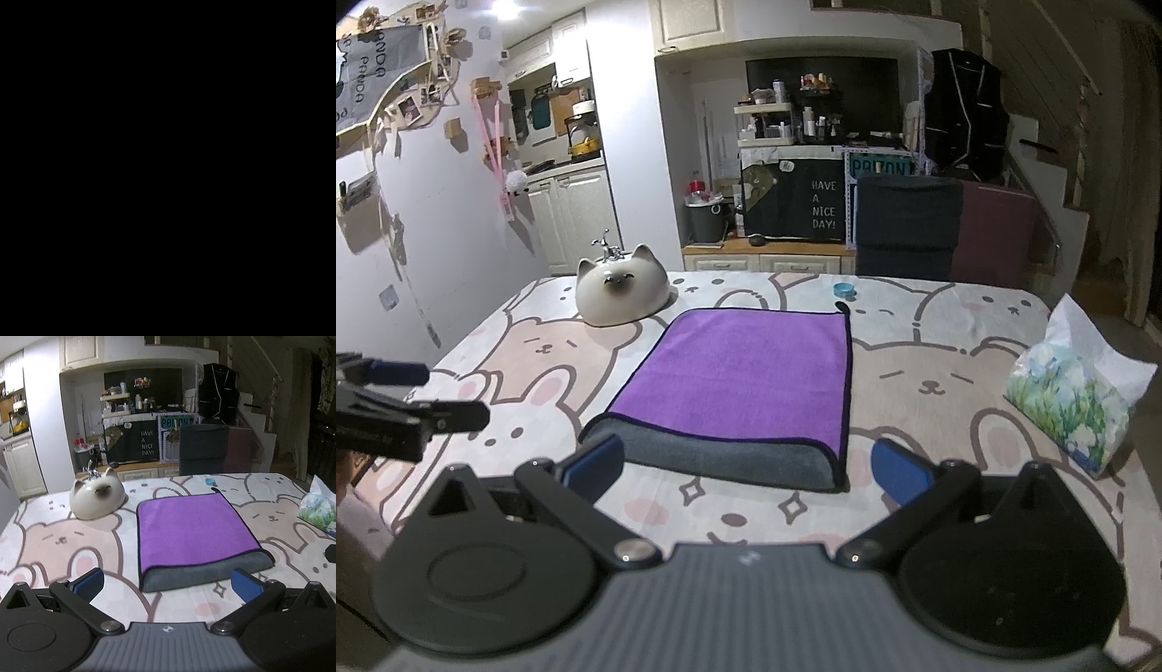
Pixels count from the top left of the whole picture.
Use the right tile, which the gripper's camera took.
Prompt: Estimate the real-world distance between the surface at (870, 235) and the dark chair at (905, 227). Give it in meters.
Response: Estimated: 0.13 m.

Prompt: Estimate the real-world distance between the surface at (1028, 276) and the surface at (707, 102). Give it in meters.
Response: Estimated: 2.38 m.

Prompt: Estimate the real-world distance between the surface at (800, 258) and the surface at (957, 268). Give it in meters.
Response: Estimated: 0.93 m.

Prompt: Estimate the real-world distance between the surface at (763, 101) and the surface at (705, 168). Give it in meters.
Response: Estimated: 0.72 m.

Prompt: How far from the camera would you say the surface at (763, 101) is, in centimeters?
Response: Depth: 188 cm.

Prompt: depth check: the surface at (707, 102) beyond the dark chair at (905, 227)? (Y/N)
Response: Y

